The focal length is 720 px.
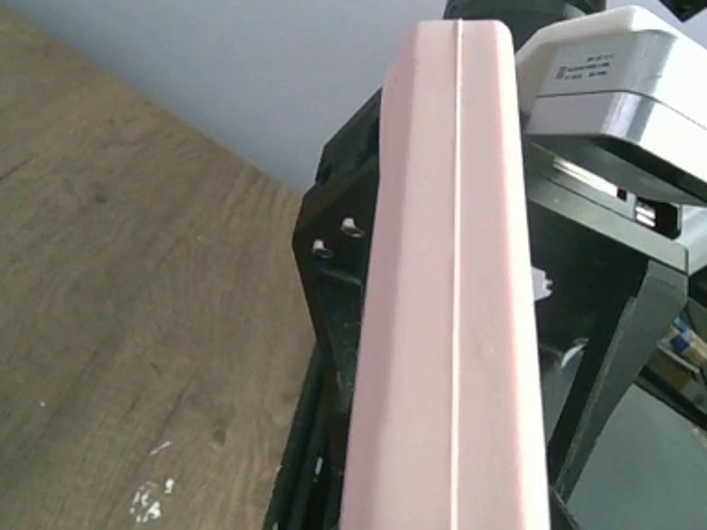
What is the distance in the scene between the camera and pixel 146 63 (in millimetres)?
736

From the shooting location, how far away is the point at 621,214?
19.7 cm

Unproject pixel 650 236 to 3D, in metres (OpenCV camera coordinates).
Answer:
(0.086, -0.008, 0.200)

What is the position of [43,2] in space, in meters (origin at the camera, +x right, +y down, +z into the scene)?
(-0.291, -0.249, 0.719)

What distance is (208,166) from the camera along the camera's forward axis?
0.682 m

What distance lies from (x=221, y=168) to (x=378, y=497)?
0.653 meters

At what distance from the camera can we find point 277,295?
607 mm

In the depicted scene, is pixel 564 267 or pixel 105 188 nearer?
pixel 564 267

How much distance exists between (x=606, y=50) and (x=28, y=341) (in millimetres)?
398

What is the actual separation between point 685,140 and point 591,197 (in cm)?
5.9

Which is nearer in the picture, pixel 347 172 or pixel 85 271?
pixel 347 172

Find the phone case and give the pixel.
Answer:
(442, 359)

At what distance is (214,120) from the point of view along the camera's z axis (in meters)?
0.759

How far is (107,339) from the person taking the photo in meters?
0.483

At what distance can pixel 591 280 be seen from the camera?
21.2 centimetres

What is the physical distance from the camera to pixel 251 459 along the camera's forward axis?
0.477m

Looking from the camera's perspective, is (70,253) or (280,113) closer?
(70,253)

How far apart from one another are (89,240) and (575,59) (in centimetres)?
44.1
